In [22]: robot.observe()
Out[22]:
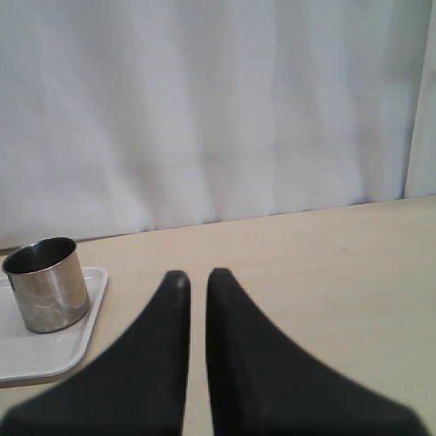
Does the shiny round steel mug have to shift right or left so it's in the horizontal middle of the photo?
Right
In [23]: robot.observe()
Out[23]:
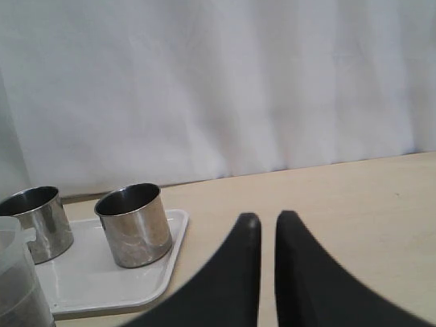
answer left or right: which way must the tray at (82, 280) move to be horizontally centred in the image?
Right
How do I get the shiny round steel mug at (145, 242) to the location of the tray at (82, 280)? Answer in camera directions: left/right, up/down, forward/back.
Left: 76 millimetres, then down: 46 millimetres, then back: 5 millimetres
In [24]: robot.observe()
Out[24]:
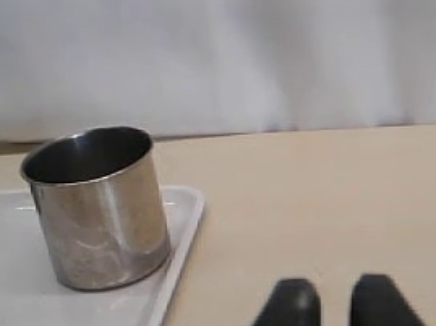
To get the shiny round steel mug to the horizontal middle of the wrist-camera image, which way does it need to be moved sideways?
Right
